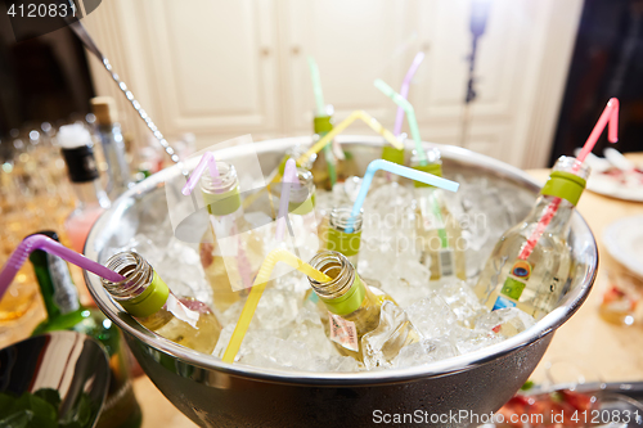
Width-wise, the glass bottle at (544,255) comes in at 69 mm.
The estimated width of the orange straw at (581,157) is 5 mm.
